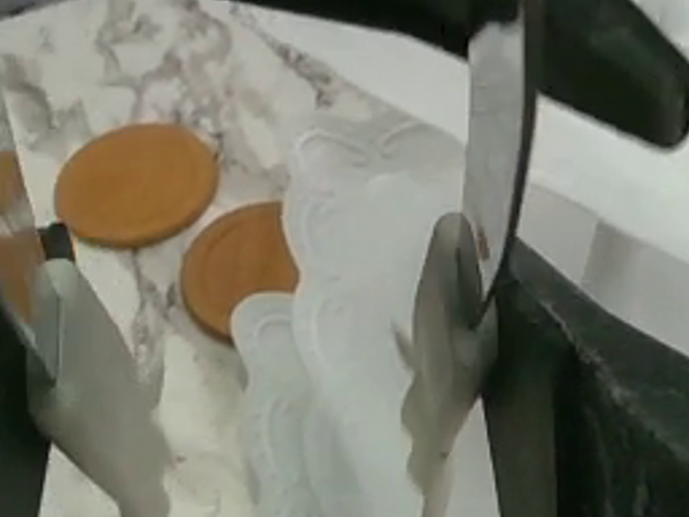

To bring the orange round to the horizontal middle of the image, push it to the right.
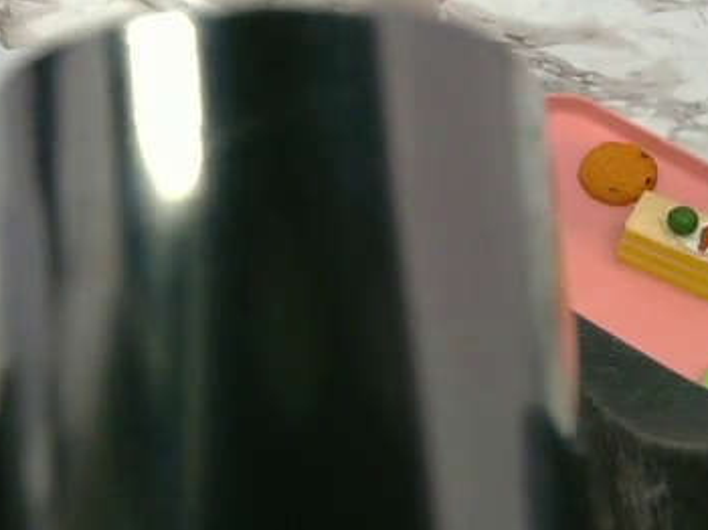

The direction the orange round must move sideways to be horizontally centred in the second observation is left.
